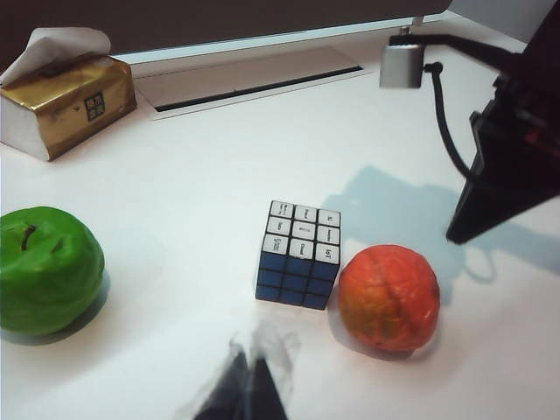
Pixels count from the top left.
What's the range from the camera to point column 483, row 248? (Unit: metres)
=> 0.395 metres
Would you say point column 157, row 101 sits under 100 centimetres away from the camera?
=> yes
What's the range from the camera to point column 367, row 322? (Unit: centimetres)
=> 26.2 centimetres
